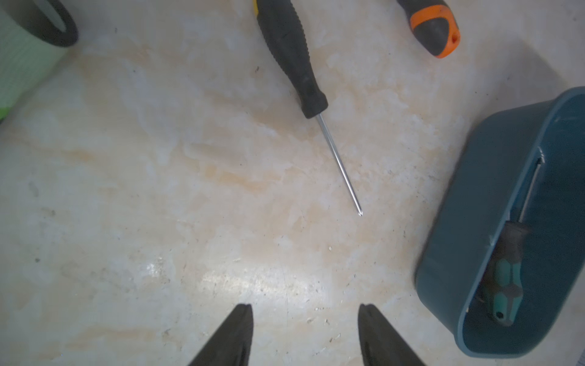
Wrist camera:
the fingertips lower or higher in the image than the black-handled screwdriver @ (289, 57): lower
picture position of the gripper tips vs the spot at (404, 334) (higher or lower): higher
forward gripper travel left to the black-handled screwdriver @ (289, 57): 10.5 centimeters
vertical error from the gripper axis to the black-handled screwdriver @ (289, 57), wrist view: up 10.2 centimeters
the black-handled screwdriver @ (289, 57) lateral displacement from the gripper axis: left 0.7 centimeters
